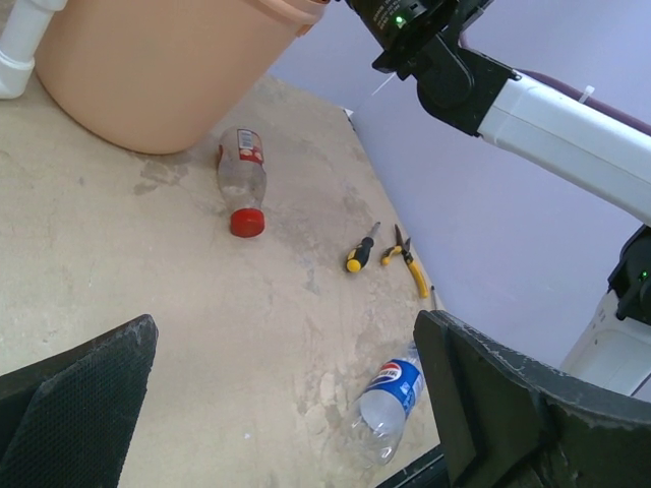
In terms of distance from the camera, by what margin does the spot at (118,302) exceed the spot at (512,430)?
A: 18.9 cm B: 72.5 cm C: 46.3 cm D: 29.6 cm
D
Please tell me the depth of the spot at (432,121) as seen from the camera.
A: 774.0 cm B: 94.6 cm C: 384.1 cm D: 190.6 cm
B
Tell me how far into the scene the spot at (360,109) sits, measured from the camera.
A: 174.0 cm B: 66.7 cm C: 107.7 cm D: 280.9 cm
C
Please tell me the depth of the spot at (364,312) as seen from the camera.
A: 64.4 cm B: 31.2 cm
A
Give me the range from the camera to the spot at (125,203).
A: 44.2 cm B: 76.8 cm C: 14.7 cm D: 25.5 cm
A
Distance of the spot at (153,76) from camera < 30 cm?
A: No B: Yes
A
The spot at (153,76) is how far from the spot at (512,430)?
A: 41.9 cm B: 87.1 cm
A
